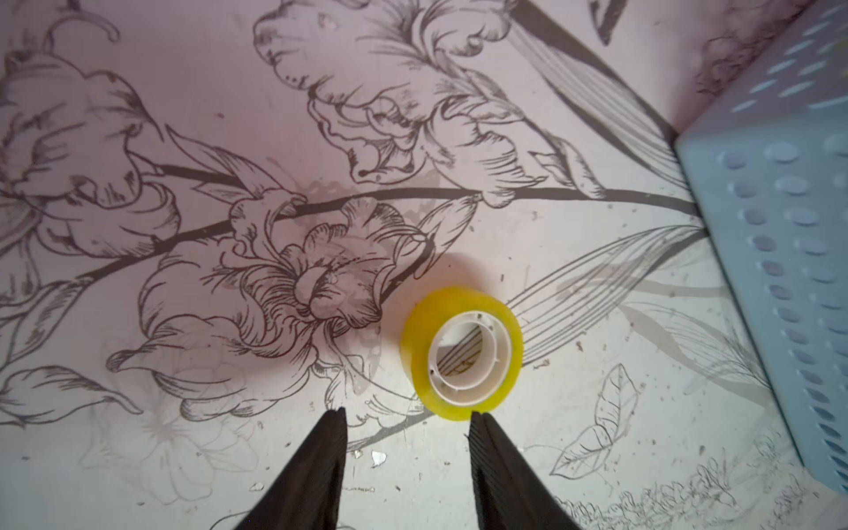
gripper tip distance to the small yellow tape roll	1.9 inches.
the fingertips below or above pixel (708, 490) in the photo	Above.
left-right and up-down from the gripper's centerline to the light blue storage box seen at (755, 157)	Right by 5.7 inches / up by 2.7 inches.
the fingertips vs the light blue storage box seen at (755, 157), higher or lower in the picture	Lower.
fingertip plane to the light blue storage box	2.6 inches.
